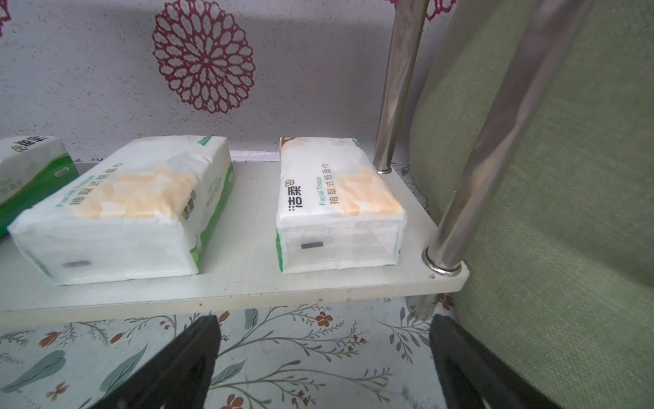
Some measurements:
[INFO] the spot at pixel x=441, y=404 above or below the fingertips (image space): below
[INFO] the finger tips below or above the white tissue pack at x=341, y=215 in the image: below
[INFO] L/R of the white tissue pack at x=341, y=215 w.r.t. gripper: right
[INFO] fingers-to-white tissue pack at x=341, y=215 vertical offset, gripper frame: 1.4 centimeters up
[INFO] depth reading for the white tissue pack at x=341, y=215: 14.9 centimeters
